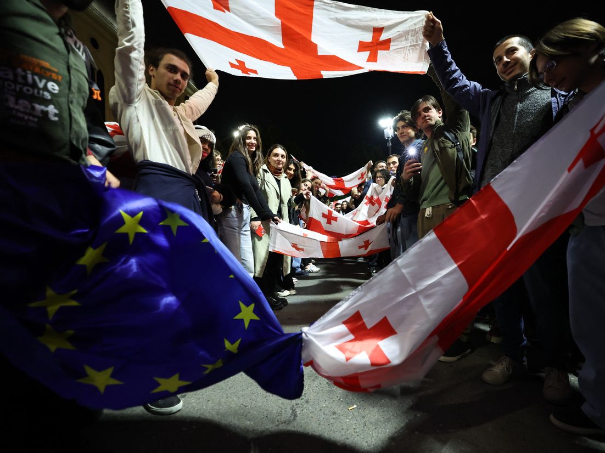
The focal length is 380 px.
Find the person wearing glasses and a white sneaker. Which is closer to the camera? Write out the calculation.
Person wearing glasses: at (601, 256), depth ≈ 130.2 cm
White sneaker: at (503, 371), depth ≈ 175.7 cm
Compare the depths: 130.2 < 175.7
Answer: person wearing glasses
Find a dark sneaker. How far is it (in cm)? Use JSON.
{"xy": [581, 424], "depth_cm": 136.7}
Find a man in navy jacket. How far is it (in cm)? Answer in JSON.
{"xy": [493, 156], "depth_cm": 180.0}
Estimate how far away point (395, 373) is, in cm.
120.1
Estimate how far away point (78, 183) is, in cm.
109.9
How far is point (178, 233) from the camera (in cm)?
119.6
